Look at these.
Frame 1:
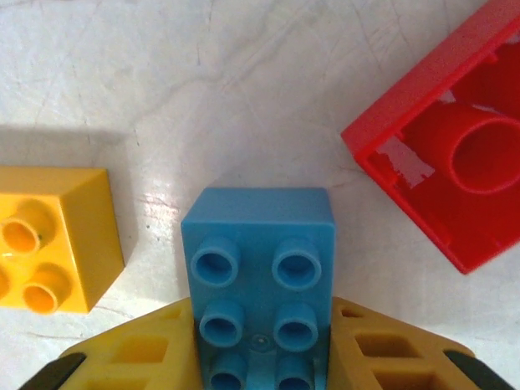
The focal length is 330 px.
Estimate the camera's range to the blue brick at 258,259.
6.8 centimetres
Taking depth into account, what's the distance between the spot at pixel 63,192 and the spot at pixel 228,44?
4.8 centimetres
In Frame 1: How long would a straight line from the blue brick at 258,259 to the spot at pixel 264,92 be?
3.7 centimetres
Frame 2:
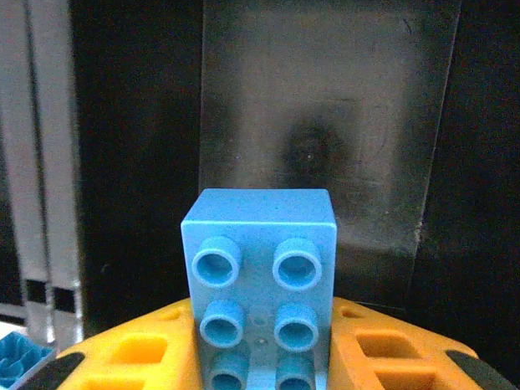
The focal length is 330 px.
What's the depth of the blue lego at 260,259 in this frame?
6.7 centimetres
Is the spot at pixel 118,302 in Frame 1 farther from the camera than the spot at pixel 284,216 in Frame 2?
Yes
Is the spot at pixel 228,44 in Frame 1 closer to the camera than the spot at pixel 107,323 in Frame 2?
Yes
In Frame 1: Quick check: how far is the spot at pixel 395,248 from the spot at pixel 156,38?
7.7 centimetres
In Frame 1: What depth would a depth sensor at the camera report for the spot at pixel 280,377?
7.3 centimetres
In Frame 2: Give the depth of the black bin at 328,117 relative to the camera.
13.2 centimetres
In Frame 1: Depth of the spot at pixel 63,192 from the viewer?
7.0 centimetres
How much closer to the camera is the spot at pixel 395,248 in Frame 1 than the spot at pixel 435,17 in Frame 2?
3.2 centimetres
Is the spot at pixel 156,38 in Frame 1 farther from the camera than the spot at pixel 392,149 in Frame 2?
No
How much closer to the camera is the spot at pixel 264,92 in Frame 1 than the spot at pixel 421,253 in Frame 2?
6.3 centimetres
